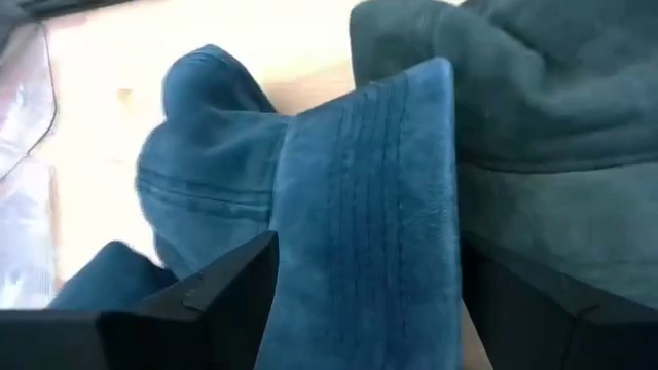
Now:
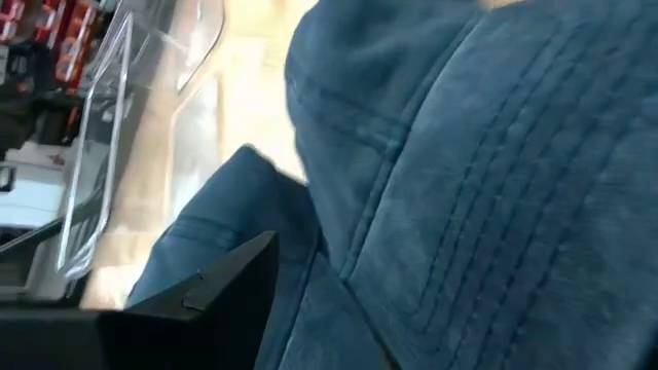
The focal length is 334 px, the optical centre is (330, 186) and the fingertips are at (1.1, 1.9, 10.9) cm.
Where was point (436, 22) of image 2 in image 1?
[264, 123]
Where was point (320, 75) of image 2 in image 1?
[183, 172]
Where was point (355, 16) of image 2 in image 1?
[199, 126]
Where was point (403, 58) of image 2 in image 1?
[250, 148]
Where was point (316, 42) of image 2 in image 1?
[171, 149]
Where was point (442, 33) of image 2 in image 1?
[273, 128]
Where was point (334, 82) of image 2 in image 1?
[198, 175]
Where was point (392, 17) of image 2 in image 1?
[230, 125]
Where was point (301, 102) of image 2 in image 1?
[167, 200]
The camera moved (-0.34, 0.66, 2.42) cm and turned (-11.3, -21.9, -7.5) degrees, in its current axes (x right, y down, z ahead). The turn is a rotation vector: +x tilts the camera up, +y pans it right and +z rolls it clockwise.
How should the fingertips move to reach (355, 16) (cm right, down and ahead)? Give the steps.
Match in image 1: (199, 126)
Lens distortion: small
Without the rotation = (199, 126) rotated by (11.3, 21.9, 7.5) degrees = (342, 52)
Parallax in y = 52 - 16 = 36 px
Pixels from centre = 52 - 186 = -134 px
Depth = (focal length × move down - pixels from centre × move ahead) / parallax = (334 × 0.66 - (-134) × 2.42) / 36 = (220.44 - (-324.28)) / 36 = 544.72 / 36 = 15.1 cm
Right of the camera = (x - centre x) × depth / focal length = (355 - 330) × 15.1 / 334 = 1.1 cm
Down from the camera = (y - centre y) × depth / focal length = (16 - 186) × 15.1 / 334 = -7.7 cm
Offset = (right, down, depth) - fingertips = (1.1, -7.7, 15.1) - (1.1, 1.9, 10.9) = (0.0, -9.6, 4.2) cm
Between the fingers? no
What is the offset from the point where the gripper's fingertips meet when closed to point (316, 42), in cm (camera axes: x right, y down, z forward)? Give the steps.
Match in image 1: (171, 149)
Lens distortion: small
Without the rotation = (171, 149) rotated by (11.3, 21.9, 7.5) degrees = (316, 75)
Parallax in y = 75 - 42 = 33 px
Pixels from centre = 75 - 186 = -111 px
Depth = (focal length × move down - pixels from centre × move ahead) / parallax = (334 × 0.66 - (-111) × 2.42) / 33 = (220.44 - (-268.62)) / 33 = 489.06 / 33 = 14.8 cm
Right of the camera = (x - centre x) × depth / focal length = (316 - 330) × 14.8 / 334 = -0.6 cm
Down from the camera = (y - centre y) × depth / focal length = (42 - 186) × 14.8 / 334 = -6.4 cm
Offset = (right, down, depth) - fingertips = (-0.6, -6.4, 14.8) - (1.1, 1.9, 10.9) = (-1.7, -8.3, 3.9) cm
Between the fingers? no
